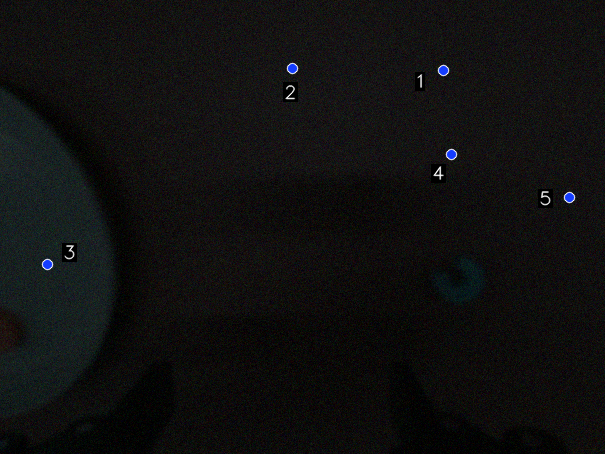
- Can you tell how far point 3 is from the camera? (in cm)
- Point 3 sits 20.9 cm from the camera.
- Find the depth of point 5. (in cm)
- The camera is separated from point 5 by 18.2 cm.
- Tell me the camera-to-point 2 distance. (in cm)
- The z-distance from the camera to point 2 is 17.9 cm.
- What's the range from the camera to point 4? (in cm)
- Seen from the camera, point 4 lies at a depth of 18.2 cm.
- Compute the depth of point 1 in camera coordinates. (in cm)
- Point 1 lies at roughly 17.4 cm from the camera.
